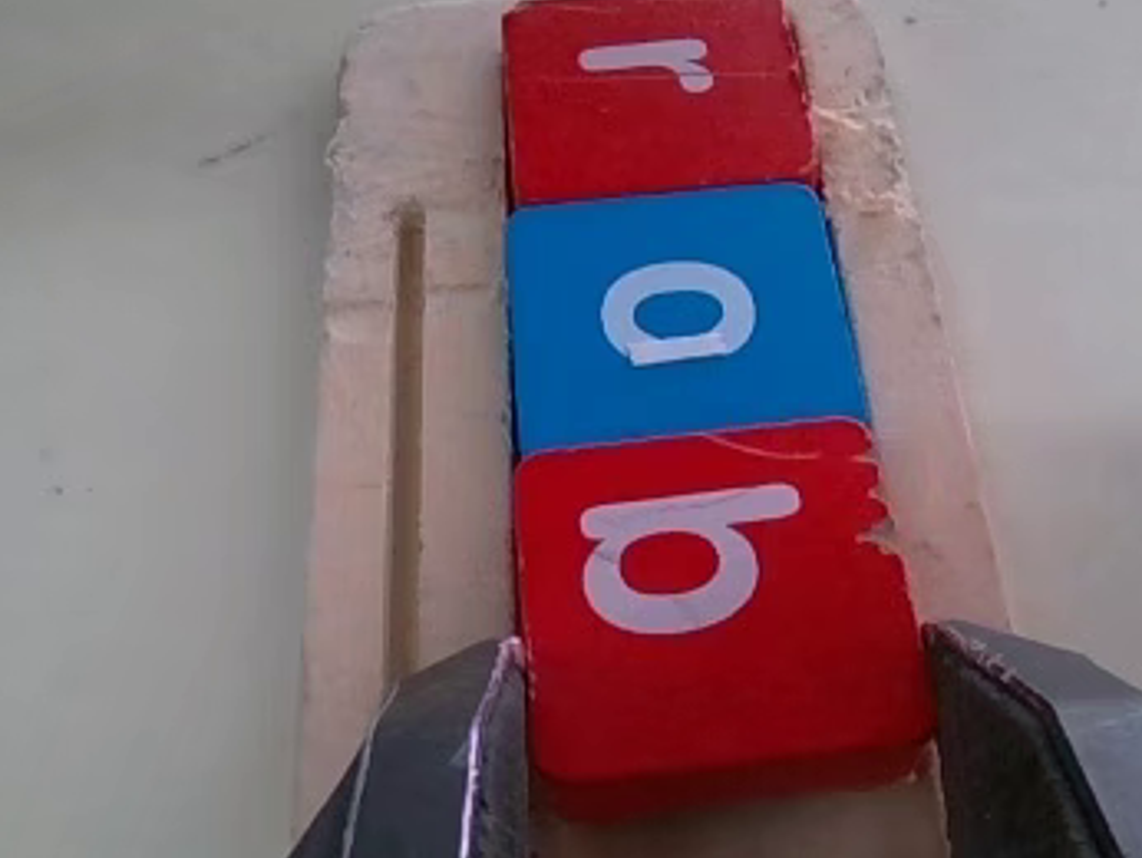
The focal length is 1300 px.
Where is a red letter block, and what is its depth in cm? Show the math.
Pixel: (711, 592)
Endpoints: (529, 641), (906, 595)
Size in pixels = sqrt((906 - 529)**2 + (641 - 595)**2) = 380 px
Physical size ~ 2.9 cm
Depth = focal length * physical size / size in pixels = 1300 * 2.9 / 380 = 9.9 cm
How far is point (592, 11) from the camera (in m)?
0.146
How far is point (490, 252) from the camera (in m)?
0.138
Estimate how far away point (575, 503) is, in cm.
10.7
